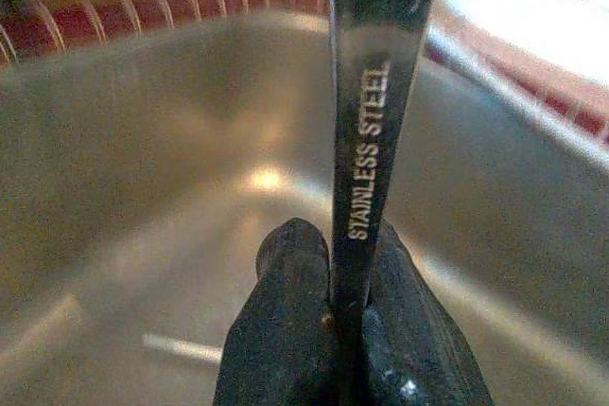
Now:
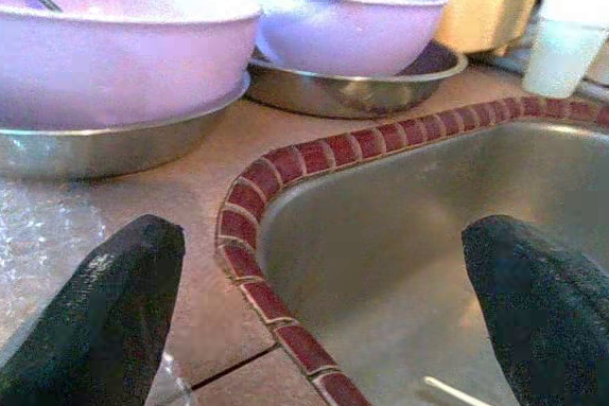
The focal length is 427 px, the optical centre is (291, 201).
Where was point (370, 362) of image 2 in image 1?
[83, 336]
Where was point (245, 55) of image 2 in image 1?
out of view
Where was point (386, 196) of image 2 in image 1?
[50, 126]
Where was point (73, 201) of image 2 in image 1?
out of view
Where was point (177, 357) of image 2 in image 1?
out of view
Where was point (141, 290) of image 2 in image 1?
on the gripper
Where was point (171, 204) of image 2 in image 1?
out of view
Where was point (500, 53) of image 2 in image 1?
out of view
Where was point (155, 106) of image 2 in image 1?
out of view
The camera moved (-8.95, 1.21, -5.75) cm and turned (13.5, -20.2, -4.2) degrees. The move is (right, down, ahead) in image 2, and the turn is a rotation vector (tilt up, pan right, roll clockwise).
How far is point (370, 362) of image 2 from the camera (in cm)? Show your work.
In image 1: (83, 336)
Lens distortion: small
Corrected for the turn = (83, 336) rotated by (-13.5, 20.2, 4.2) degrees = (224, 426)
Parallax in x = 224 - 370 = -146 px
Pixels from centre = 224 - 291 = -67 px
Depth = (focal length · move right - pixels from centre · move ahead) / parallax = (427 · (-8.95) - (-67) · (-5.75)) / (-146) = (-3821.65 - 385.25) / (-146) = -4206.9 / (-146) = 28.8 cm
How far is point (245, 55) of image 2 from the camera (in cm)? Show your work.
In image 1: out of view, so can't triangulate
Depth ≈ 18.1 cm
